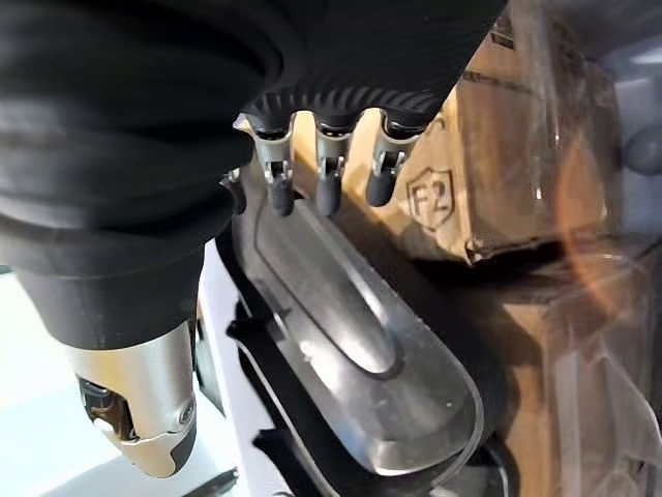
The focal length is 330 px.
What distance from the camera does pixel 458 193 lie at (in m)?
0.205

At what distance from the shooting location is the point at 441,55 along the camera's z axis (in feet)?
0.231

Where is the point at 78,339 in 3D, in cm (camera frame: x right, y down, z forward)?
(-4.8, 1.5, 6.6)

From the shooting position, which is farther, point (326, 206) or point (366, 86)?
point (326, 206)

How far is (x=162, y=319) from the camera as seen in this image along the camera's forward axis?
0.232ft

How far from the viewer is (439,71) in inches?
2.99

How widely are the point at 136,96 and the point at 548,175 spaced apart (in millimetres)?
303

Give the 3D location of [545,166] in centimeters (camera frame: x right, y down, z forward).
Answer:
(18.0, -7.7, 25.6)

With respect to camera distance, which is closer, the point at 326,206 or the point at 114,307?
the point at 114,307

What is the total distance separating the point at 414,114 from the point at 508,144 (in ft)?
0.565

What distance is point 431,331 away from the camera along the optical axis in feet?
0.554

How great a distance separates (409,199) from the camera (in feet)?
0.738

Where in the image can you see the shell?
(352, 342)

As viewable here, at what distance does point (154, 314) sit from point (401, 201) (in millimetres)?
193

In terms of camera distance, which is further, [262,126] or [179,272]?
[262,126]

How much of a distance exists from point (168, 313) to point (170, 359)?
15mm

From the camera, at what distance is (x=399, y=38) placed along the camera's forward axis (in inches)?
2.50

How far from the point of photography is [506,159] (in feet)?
0.739
